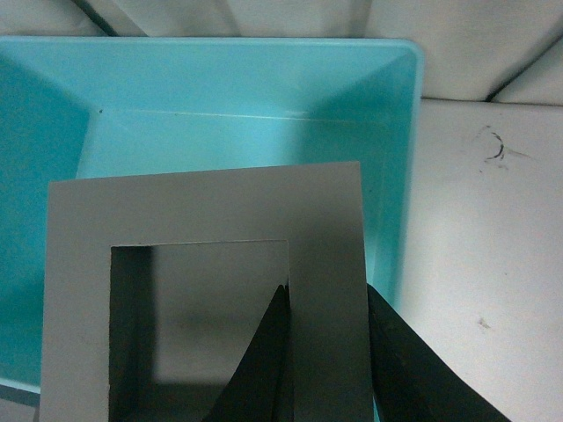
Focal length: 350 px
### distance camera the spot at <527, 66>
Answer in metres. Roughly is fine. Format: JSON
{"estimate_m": 0.24}

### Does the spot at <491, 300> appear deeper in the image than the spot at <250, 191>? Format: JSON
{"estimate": true}

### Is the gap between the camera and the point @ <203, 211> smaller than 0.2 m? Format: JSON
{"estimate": true}

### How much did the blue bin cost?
Can't tell from the photo.

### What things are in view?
A grey open box-like object, a light blue bin, black gripper fingers, a white surface and pale fabric.

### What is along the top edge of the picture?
It looks like pale, folded fabric.

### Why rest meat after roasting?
Resting lets the juices settle so that less runs out when the meat is cut.

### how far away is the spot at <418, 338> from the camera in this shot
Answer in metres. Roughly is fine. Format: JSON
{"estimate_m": 0.08}

